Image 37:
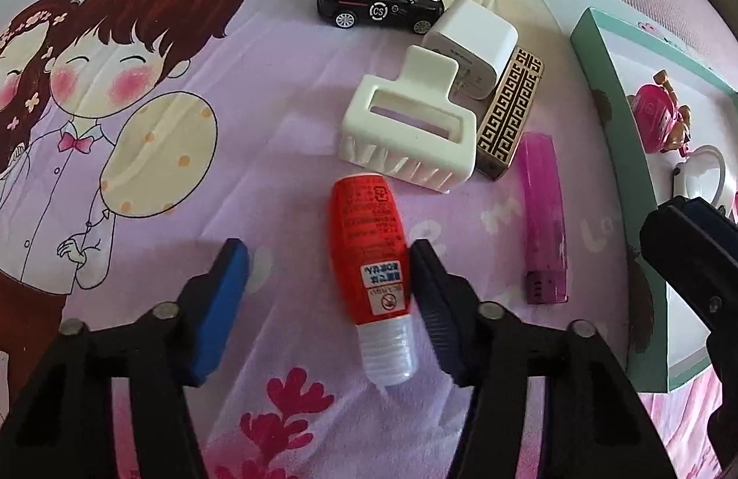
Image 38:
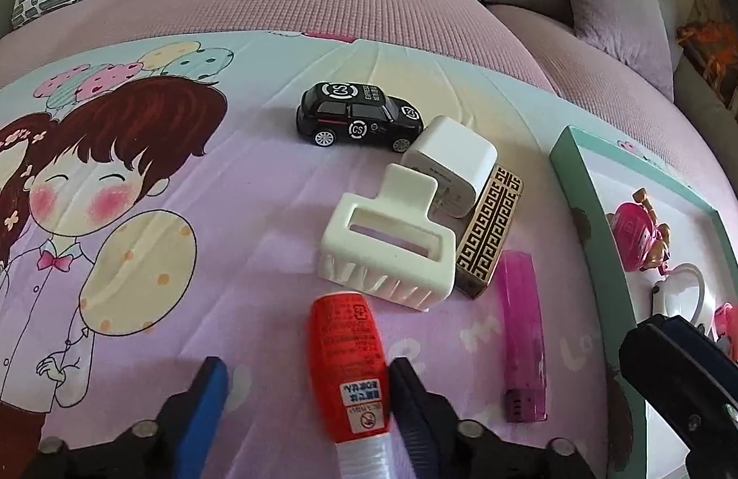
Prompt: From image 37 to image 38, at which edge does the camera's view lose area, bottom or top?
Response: Bottom.

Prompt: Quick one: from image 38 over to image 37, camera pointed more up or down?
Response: Down.

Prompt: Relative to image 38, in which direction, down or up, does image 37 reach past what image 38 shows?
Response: Down.

